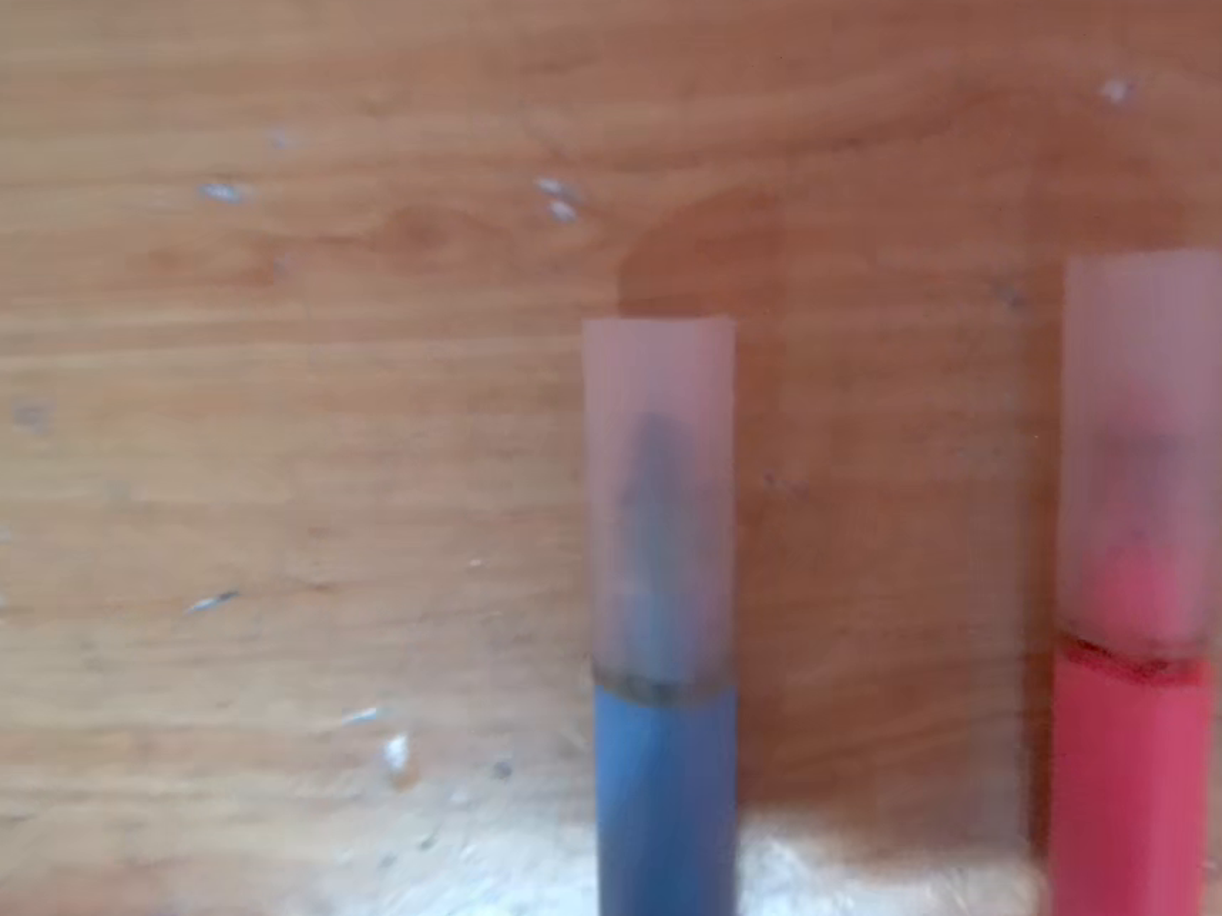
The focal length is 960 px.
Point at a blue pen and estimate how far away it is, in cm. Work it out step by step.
Pixel: (688, 536)
Endpoints: (599, 832), (736, 831)
Span in pixels = sqrt((736 - 599)**2 + (832 - 831)**2) = 137 px
Real span ~ 1.5 cm
Distance from the camera = focal length * real span / span in pixels = 960 * 1.5 / 137 = 10.5 cm
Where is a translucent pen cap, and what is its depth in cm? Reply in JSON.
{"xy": [1154, 601], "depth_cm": 9.2}
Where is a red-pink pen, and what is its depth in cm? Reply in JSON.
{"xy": [1162, 690], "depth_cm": 9.2}
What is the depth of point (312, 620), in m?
0.112
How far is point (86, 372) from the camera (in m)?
0.109
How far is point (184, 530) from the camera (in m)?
0.111
